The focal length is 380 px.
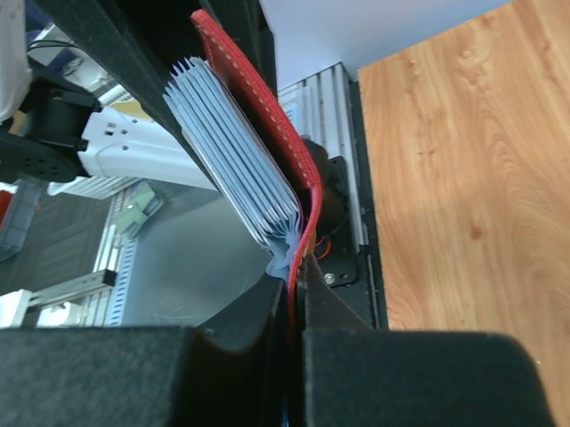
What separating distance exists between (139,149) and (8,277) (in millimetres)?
3288

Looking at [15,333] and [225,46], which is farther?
[225,46]

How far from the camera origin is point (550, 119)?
0.423 metres

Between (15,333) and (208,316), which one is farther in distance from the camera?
(208,316)

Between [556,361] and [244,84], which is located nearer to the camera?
[244,84]

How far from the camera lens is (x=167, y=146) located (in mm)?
412

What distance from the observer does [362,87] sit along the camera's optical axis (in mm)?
620

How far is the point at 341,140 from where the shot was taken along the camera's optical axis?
592mm

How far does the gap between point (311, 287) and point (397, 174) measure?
43.7 centimetres

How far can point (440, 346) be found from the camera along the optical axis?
32mm

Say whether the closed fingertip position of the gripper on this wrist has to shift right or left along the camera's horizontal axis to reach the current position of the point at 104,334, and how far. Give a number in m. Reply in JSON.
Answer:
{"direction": "left", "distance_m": 0.021}

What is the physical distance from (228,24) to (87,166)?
0.318 metres

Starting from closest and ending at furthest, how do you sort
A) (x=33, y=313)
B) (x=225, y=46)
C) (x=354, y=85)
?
(x=225, y=46) → (x=354, y=85) → (x=33, y=313)

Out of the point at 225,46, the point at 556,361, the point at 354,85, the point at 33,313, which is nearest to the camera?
the point at 225,46

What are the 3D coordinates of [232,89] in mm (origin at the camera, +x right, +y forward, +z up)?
(-16, 115, 37)

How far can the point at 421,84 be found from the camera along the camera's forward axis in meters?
0.555

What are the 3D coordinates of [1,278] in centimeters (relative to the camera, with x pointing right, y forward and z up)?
(-216.8, 308.5, -50.2)

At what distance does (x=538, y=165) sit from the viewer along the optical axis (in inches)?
16.14

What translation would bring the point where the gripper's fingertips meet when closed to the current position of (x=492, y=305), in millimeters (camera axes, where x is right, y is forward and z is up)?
(208, 228, -76)

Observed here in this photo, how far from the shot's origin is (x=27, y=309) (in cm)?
85.4

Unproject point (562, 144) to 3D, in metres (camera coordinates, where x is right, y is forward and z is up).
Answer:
(0.312, 0.405, 0.078)

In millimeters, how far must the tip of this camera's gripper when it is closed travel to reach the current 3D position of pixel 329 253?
362

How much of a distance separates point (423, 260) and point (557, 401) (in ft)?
0.596

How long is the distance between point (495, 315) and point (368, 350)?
40.7 cm

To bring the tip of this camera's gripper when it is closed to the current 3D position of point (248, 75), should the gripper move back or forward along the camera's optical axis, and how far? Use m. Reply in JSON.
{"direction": "back", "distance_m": 0.048}

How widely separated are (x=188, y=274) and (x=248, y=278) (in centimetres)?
13.3

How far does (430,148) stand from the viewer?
1.636 feet
